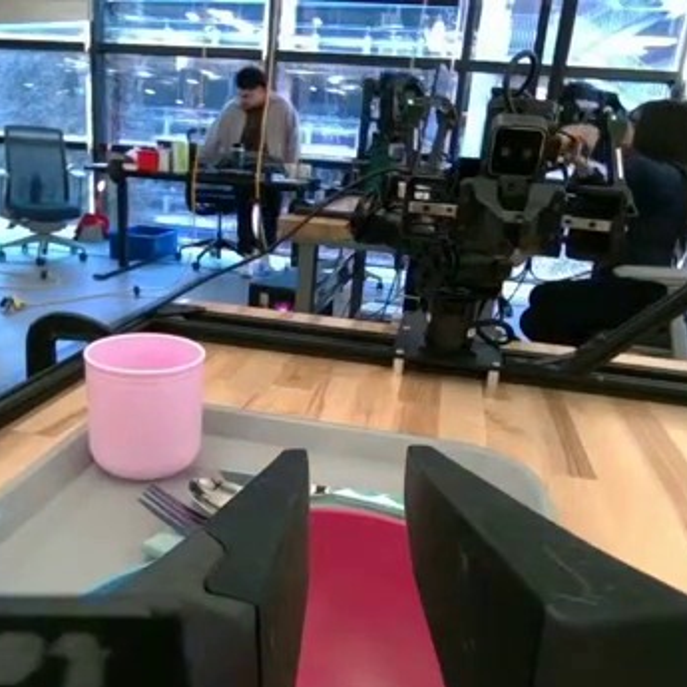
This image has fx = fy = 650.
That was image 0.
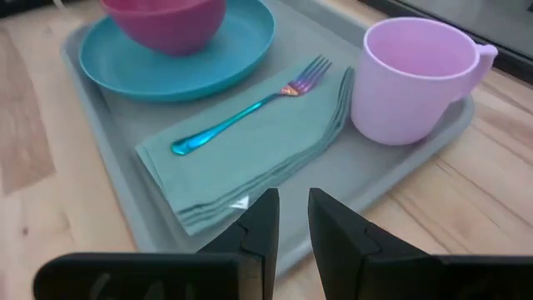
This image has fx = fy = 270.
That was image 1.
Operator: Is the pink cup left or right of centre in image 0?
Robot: Left.
